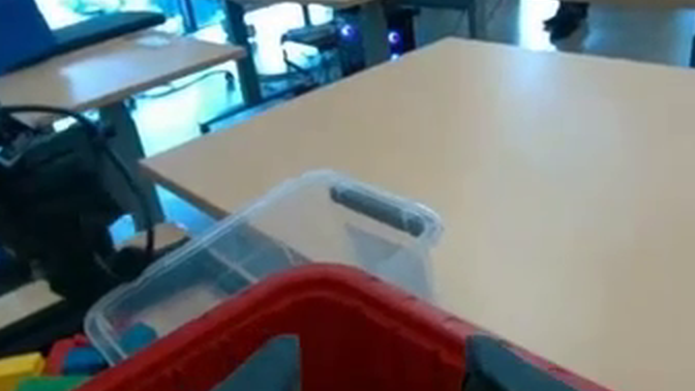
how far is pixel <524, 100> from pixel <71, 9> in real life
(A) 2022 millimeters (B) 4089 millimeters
B
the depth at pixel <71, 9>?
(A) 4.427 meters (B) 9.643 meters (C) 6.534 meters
A
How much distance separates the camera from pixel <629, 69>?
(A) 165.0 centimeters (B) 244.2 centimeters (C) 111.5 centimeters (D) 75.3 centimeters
C
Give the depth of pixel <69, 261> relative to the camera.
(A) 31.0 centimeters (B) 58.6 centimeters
B
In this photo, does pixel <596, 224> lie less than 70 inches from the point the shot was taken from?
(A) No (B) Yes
B
